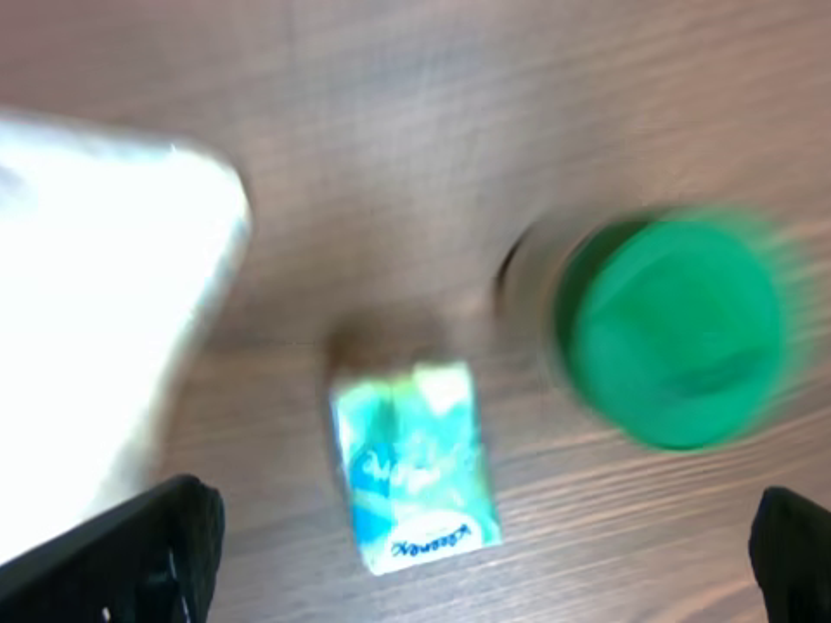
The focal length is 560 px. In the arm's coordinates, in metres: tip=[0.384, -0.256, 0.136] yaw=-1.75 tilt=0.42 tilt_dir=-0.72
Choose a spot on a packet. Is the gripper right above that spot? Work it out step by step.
Packet: pixel (402, 414)
Where the gripper would land: (412, 377)
Error right in the picture ~ -0.004 m
Error up in the picture ~ -0.012 m
Picture right, in the arm's axes = (cos(yaw), sin(yaw)) = (cos(-1.75), sin(-1.75)) = (-0.178, -0.984)
Picture up, in the arm's axes = (-sin(yaw), cos(yaw)) = (0.984, -0.178)
Move = error right * picture right + error up * picture up = -0.004 * (-0.178, -0.984) + (-0.012) * (0.984, -0.178) = (-0.011, 0.006) m
Target = tip + move = (0.384, -0.256) + (-0.011, 0.006) = (0.373, -0.250) m
Length of the move = sqrt((-0.011)**2 + 0.006**2) = 0.013 m
Lined up (within 0.02 m)? 0.013 < 0.02, so yes
